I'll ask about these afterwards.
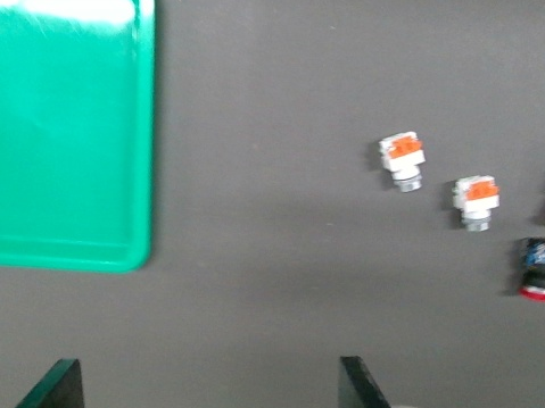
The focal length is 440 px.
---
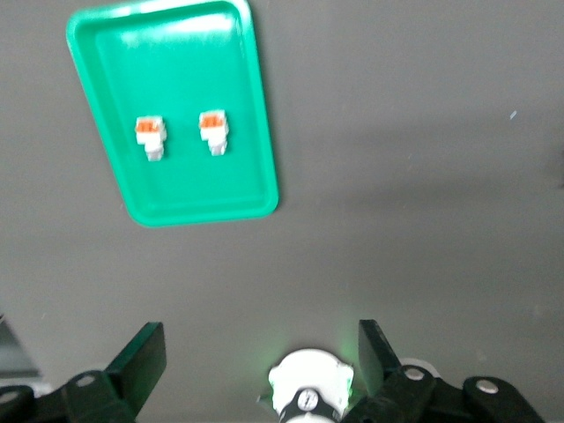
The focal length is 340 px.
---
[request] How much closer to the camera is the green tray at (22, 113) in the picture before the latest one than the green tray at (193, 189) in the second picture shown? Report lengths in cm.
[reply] 11.8 centimeters.
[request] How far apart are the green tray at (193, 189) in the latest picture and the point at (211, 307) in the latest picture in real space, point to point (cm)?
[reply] 26.4 centimeters.
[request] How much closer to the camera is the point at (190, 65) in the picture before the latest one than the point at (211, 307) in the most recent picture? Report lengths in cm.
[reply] 22.7 centimeters.
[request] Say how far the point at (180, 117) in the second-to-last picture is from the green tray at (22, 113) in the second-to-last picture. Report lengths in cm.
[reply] 17.8 centimeters.
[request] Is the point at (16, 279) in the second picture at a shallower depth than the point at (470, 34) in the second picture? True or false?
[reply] False.
